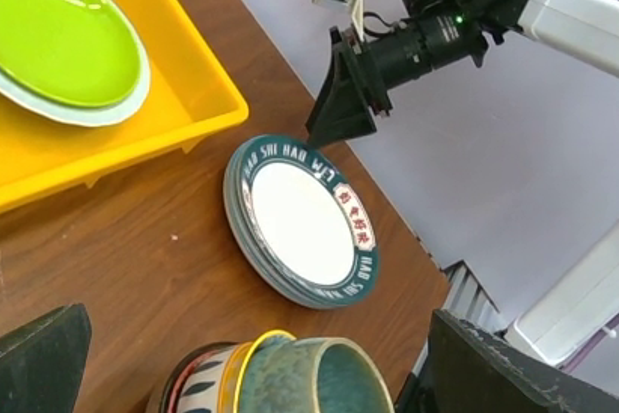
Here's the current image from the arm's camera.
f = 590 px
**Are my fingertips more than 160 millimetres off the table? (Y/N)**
Y

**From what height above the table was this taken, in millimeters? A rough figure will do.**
Around 397 millimetres

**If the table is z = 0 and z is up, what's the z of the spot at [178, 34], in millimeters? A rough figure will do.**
Around 49 millimetres

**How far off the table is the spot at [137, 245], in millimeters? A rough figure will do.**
Around 0 millimetres

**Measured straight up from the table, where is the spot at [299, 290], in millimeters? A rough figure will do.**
Around 28 millimetres

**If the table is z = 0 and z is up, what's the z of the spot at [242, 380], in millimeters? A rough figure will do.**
Around 121 millimetres

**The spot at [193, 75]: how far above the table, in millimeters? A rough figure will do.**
Around 36 millimetres

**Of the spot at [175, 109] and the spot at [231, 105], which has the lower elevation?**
The spot at [175, 109]

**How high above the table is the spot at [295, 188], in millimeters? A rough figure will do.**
Around 32 millimetres

